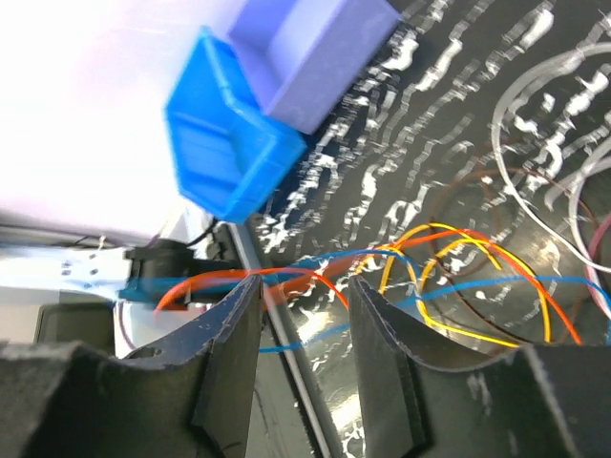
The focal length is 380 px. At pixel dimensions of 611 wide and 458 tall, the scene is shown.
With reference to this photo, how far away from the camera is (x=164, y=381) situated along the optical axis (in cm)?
4.8

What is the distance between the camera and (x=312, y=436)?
389 mm

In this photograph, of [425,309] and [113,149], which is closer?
[425,309]

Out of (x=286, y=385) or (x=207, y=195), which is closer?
(x=286, y=385)

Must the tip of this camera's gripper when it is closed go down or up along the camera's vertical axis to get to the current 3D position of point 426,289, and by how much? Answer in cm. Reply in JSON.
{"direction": "down", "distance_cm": 2.9}

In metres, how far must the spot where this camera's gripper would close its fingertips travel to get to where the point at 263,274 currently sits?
0.365

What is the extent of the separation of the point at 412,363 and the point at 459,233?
0.863 feet

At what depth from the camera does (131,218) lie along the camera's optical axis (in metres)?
0.796

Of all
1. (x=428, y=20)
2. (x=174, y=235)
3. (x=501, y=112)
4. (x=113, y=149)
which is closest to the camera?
(x=501, y=112)

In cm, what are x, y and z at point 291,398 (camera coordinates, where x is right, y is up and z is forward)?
(-2.0, -18.6, 41.8)

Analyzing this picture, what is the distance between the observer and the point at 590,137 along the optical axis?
0.247m

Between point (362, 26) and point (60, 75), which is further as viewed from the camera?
point (60, 75)

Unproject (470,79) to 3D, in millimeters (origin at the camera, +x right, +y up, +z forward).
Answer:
(139, 133, 321)

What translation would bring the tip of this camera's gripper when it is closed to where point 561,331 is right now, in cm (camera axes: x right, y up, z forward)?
(16.6, -4.5, 9.1)

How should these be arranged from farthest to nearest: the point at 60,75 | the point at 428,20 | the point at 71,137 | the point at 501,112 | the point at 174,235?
the point at 174,235 > the point at 71,137 > the point at 60,75 > the point at 428,20 > the point at 501,112

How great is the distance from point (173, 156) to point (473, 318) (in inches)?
16.92

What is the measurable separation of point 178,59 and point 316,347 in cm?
49.8

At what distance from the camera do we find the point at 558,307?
243 millimetres

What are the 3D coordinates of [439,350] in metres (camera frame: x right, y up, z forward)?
(0.026, -0.023, 0.074)

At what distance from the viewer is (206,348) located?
0.077 meters

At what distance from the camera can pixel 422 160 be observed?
344mm

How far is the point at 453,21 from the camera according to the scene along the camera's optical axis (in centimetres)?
34.4

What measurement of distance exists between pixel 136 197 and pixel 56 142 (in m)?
0.173

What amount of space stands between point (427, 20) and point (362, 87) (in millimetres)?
91

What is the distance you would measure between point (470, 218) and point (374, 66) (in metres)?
0.215

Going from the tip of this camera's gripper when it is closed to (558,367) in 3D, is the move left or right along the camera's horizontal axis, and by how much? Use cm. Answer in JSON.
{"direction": "right", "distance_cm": 2.4}

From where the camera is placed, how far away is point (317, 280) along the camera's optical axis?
42.3cm
